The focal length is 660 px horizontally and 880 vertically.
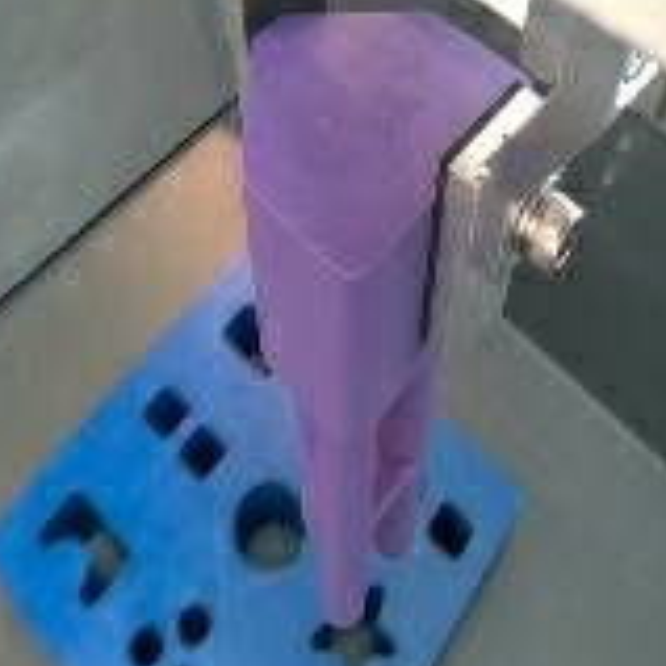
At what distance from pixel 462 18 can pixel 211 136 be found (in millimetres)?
246

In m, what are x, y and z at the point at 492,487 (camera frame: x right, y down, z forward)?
(0.096, 0.070, 0.392)

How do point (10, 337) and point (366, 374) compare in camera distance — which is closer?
point (366, 374)

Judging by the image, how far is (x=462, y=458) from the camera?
400 millimetres

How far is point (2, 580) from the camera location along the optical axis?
0.36 m

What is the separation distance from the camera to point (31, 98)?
0.51m

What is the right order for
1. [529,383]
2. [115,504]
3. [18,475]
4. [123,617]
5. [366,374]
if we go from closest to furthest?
[366,374] → [123,617] → [115,504] → [18,475] → [529,383]

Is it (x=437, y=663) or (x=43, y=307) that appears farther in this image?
(x=43, y=307)

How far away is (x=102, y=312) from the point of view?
50.3 cm

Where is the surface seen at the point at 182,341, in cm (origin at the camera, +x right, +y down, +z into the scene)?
(-10.0, 0.4, 43.4)

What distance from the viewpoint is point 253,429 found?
40.7 centimetres

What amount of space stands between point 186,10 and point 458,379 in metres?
0.34

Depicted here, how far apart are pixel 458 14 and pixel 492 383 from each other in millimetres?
196

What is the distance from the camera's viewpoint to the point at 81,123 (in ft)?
1.74

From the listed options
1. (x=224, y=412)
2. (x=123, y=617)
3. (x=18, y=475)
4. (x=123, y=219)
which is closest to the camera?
(x=123, y=617)

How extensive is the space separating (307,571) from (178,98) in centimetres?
35.1

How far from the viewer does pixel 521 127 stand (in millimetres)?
104

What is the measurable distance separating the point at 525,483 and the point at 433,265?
355 mm

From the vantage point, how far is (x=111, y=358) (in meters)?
0.48

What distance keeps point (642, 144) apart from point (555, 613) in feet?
0.74

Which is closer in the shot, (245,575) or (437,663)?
(245,575)

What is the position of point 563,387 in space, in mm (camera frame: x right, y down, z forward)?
(170, 30, 481)

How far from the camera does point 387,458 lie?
0.644ft
